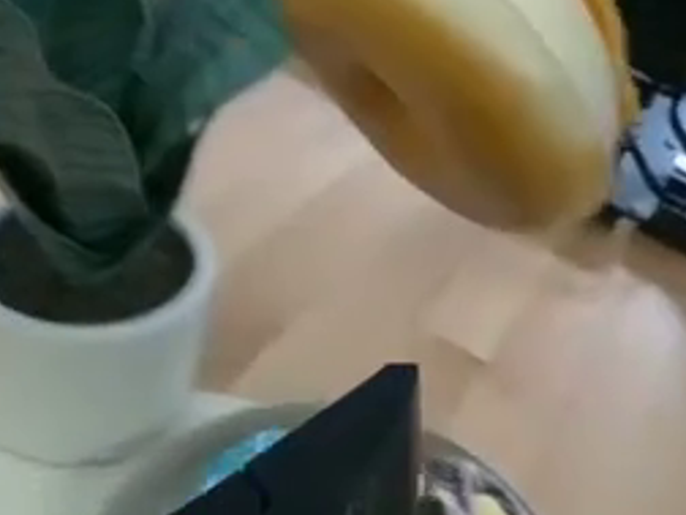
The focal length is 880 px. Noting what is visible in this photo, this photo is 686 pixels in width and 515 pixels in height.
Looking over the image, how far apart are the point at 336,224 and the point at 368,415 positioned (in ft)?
1.48

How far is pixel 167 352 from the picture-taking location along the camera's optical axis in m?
0.36

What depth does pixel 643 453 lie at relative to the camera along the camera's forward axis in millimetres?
447

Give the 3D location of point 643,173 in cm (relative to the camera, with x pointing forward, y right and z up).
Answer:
(58.2, 20.6, 5.8)

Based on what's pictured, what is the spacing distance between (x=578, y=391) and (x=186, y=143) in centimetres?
27.0

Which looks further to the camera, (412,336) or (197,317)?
(412,336)

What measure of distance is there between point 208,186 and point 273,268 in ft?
0.25

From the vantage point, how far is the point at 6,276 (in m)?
0.35

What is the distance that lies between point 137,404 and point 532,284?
26.2 cm

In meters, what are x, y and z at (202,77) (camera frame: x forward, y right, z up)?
(0.306, -0.046, 0.061)

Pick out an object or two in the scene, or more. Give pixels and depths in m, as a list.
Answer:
- donut (461, 14): 0.082 m

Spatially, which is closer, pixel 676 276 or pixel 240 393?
pixel 240 393

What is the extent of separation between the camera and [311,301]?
1.591 ft

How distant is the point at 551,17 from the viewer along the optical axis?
0.277 ft

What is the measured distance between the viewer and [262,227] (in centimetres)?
52.3

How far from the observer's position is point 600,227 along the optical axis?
23.28 inches

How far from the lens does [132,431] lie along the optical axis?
0.37 meters

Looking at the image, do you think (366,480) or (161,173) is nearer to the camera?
(366,480)
